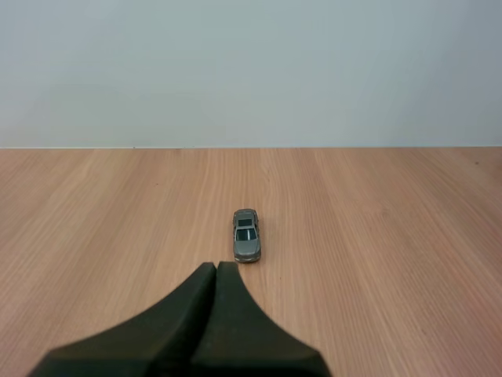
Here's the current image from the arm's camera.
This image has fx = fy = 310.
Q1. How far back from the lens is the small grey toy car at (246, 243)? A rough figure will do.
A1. 0.29 m.

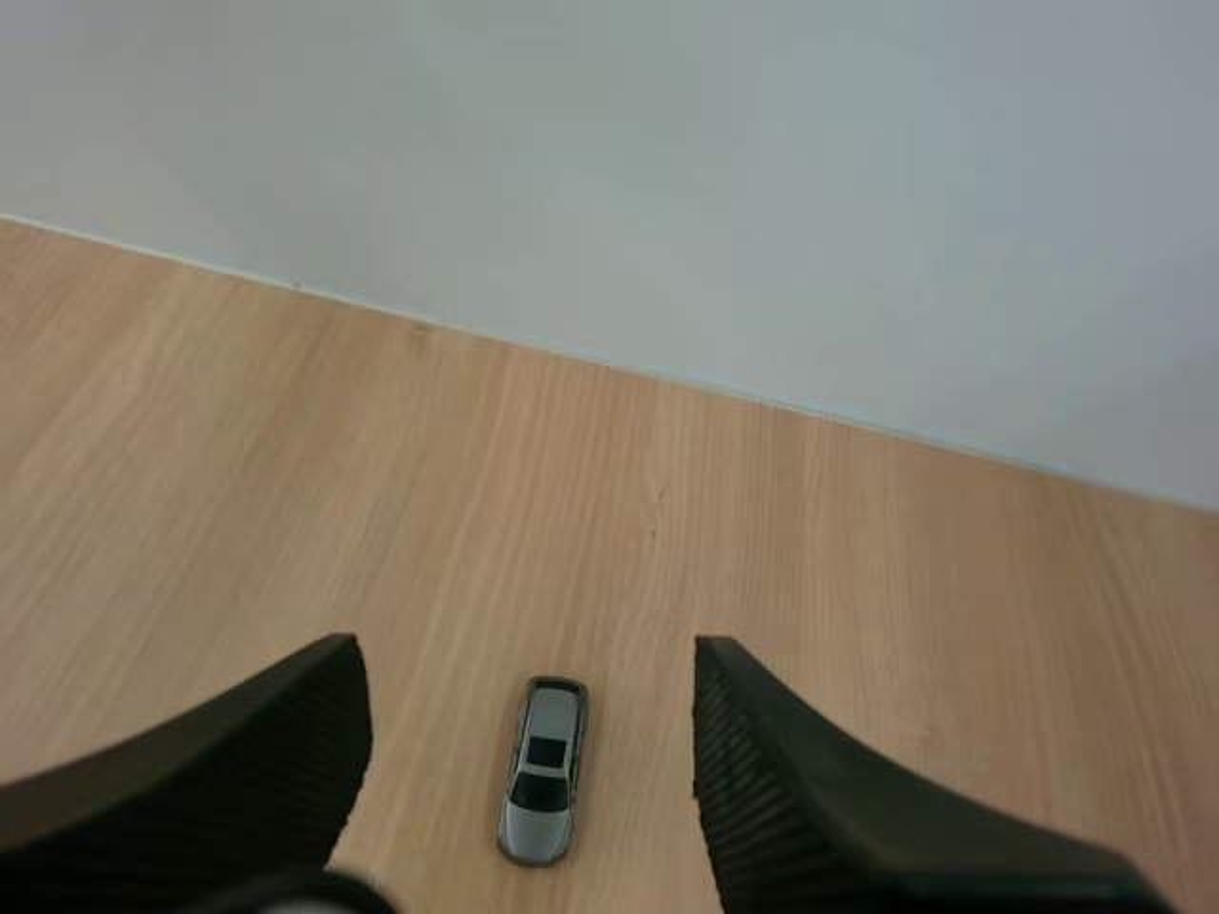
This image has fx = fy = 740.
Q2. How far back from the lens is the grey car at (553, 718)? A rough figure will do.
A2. 0.28 m.

